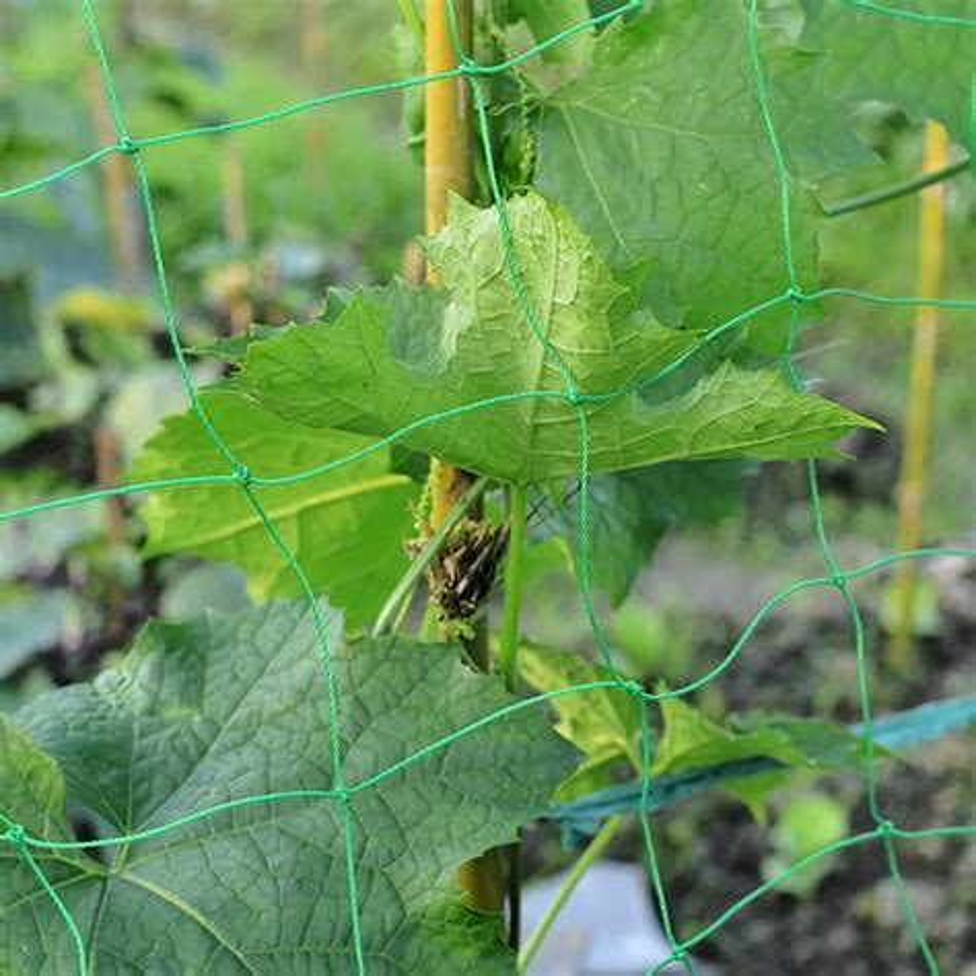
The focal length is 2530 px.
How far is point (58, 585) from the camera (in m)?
1.405
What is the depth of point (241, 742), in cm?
77.2
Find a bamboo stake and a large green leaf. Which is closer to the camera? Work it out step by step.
Bamboo stake: at (921, 398), depth ≈ 164.6 cm
Large green leaf: at (505, 355), depth ≈ 73.5 cm
Compare the depths: 73.5 < 164.6
Answer: large green leaf
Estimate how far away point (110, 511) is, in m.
1.432
